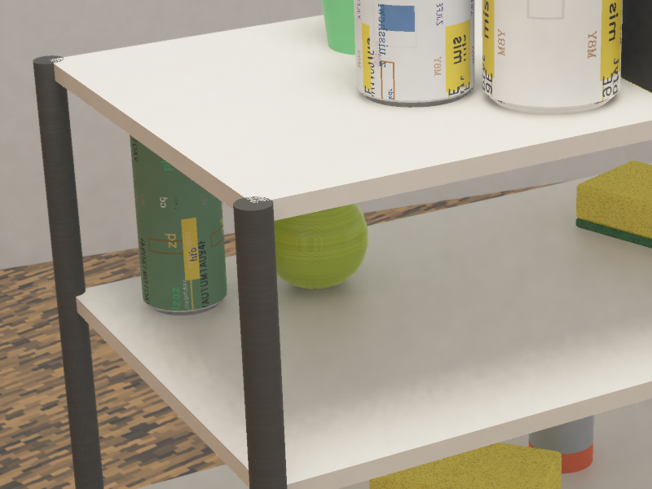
The surface at (153,24) vs the surface at (342,459): is the first one nearer the camera?
(A) Yes (B) No
-> B
Estimate how far from the lens the surface at (166,258) is.
(A) 107 mm (B) 231 mm (C) 499 mm (D) 1077 mm
-> D
Distance between the surface at (487,218) and the surface at (187,376) please
(A) 166 mm (B) 304 mm
-> B
the surface at (487,218) vs the surface at (187,376), which is further away
(A) the surface at (487,218) (B) the surface at (187,376)
-> A
For this image, determine the depth of the surface at (129,279).
(A) 1841 mm (B) 449 mm (C) 718 mm (D) 1150 mm
-> D
how far is it the surface at (142,233) to the surface at (166,258)
Report lengths in mm.
-> 22 mm
